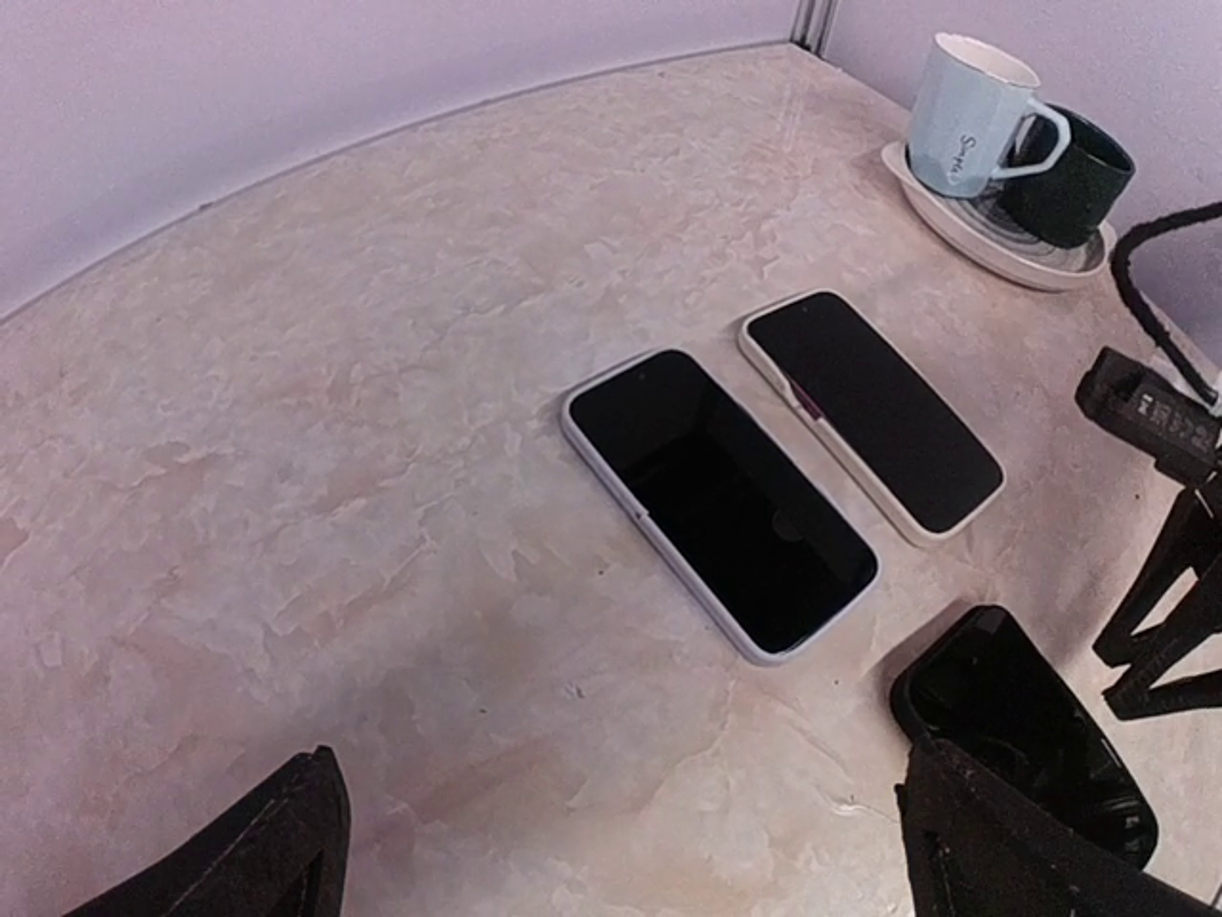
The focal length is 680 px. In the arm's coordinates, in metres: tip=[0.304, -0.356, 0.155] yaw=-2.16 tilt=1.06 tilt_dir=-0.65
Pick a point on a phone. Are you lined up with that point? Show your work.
Phone: at (757, 543)
Where the gripper would land, going straight down: (582, 838)
Error right in the picture ≈ 0.071 m
Error up in the picture ≈ 0.115 m
Picture right, in the arm's axes = (cos(yaw), sin(yaw)) = (cos(-2.16), sin(-2.16)) = (-0.556, -0.831)
Picture up, in the arm's axes = (-sin(yaw), cos(yaw)) = (0.831, -0.556)
Move = error right · picture right + error up · picture up = 0.071 · (-0.556, -0.831) + 0.115 · (0.831, -0.556) = (0.056, -0.123) m
Target = tip + move = (0.304, -0.356) + (0.056, -0.123) = (0.360, -0.479) m
Length of the move = √(0.056² + (-0.123)²) = 0.135 m
Lined up (within 0.02 m)? 0.135 ≥ 0.02, so no
